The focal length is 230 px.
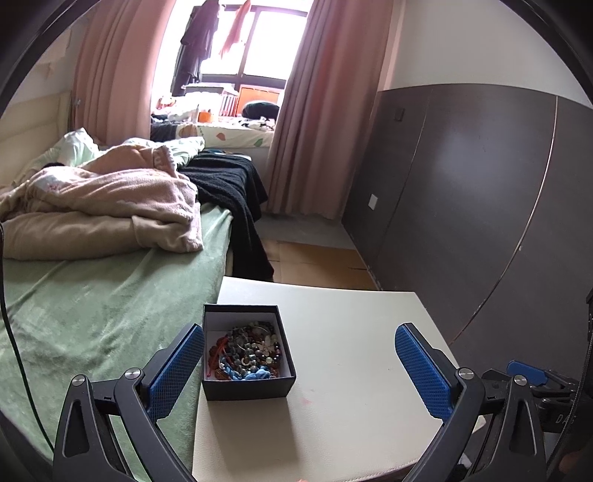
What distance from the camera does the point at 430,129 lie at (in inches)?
33.65

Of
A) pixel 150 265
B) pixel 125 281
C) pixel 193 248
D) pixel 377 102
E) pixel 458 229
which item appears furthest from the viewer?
pixel 377 102

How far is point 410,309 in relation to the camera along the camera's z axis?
44.3 centimetres

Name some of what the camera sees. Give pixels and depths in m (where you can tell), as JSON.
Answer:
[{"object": "bench", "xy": [352, 352], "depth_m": 0.333}, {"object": "black throw", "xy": [230, 185], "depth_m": 0.765}, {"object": "rumpled beige blanket", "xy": [104, 208]}, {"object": "bed", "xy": [93, 297]}, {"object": "black jewelry box", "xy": [247, 388], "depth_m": 0.213}]

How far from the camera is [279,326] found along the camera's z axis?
0.942 feet

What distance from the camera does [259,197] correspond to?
126.9 centimetres

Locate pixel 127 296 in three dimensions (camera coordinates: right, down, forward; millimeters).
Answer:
(-295, 66, 310)

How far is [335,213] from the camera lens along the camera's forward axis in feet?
5.851

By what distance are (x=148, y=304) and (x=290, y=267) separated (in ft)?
3.151

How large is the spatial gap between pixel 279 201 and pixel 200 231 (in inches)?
46.44

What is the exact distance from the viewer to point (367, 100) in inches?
51.19

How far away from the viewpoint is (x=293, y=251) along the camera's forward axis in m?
1.399

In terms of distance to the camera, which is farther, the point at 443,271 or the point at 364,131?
the point at 364,131

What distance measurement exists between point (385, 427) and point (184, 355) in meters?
0.286

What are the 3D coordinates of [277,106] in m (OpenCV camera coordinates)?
(-0.165, -1.162, 1.478)

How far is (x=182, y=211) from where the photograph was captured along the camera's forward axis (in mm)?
478

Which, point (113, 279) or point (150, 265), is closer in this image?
point (113, 279)

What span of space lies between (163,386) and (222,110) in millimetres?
2507
